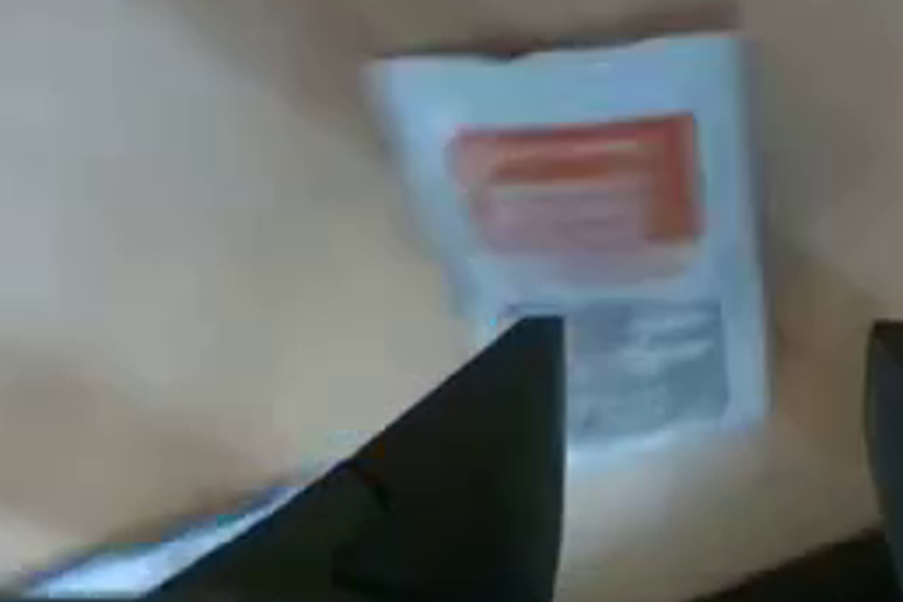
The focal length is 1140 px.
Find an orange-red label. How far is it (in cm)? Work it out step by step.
Location: (575, 187)
Edge pixels: (467, 198), (694, 180)
Size in the image = sqrt((694 - 467)**2 + (198 - 180)**2) = 228 px
Physical size ~ 1.8 cm
Depth = focal length * physical size / size in the image = 1140 * 1.8 / 228 = 9.0 cm
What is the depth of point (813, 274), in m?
0.10
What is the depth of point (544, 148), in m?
0.09
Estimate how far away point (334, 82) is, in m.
0.09
